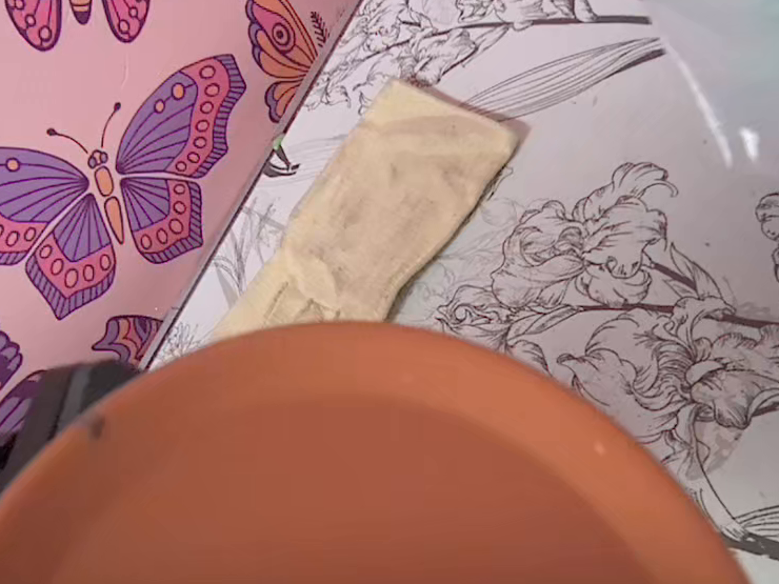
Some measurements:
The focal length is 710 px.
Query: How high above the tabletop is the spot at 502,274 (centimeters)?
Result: around 0.0cm
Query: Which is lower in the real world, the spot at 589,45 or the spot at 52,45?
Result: the spot at 589,45
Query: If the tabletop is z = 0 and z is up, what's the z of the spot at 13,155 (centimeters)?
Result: around 14.5cm
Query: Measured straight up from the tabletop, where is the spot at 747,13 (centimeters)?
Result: around 24.0cm
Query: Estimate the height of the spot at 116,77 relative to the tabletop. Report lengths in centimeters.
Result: around 10.9cm
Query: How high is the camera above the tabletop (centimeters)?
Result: around 33.8cm
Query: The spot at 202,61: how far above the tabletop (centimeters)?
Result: around 5.4cm
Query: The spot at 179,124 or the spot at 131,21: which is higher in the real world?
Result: the spot at 131,21
